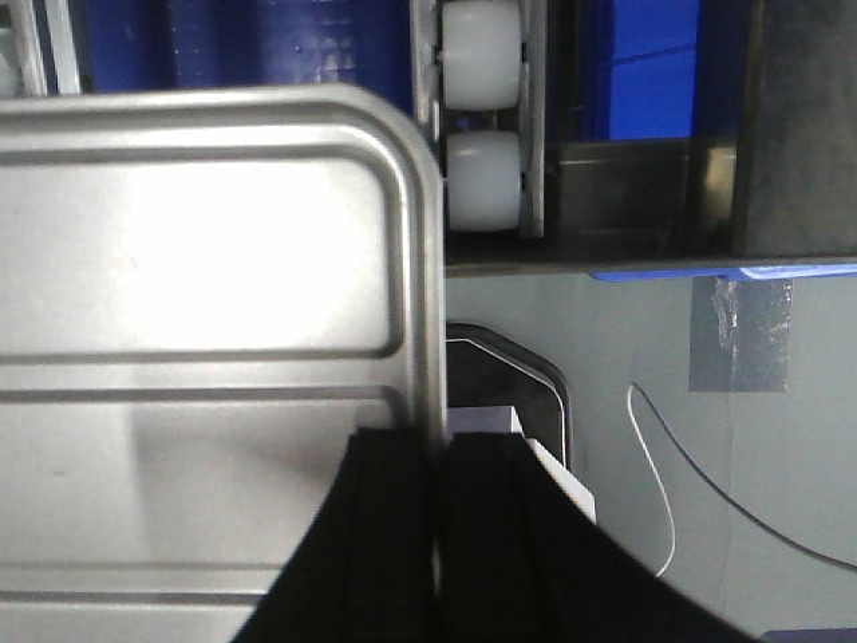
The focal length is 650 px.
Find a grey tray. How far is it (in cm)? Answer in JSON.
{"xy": [221, 284], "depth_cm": 10.6}
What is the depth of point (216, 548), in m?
0.119
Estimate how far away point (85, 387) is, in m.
0.113
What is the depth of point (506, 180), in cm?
20.5
